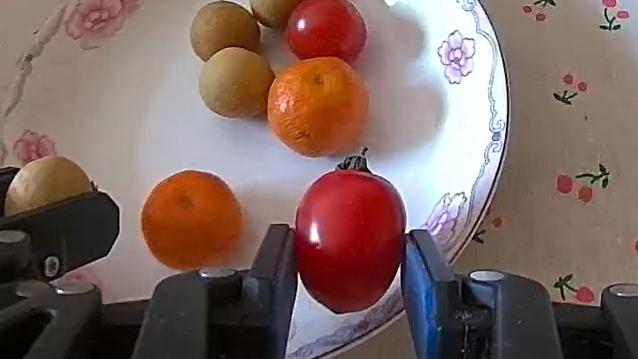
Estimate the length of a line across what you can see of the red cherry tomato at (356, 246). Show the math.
Real size ≈ 2.8 cm
Edges: (307, 190), (390, 284)
Size in pixels = sqrt((390 - 307)^2 + (284 - 190)^2) = 125 px
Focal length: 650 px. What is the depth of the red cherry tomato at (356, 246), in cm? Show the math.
Distance = focal length * real size / size in pixels = 650 * 2.8 / 125 = 14.6 cm
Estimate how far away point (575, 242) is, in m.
0.20
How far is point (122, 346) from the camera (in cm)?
8.4
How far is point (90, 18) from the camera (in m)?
0.25
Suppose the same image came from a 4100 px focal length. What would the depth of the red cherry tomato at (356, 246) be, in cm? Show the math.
Distance = focal length * real size / size in pixels = 4100 * 2.8 / 125 = 91.8 cm
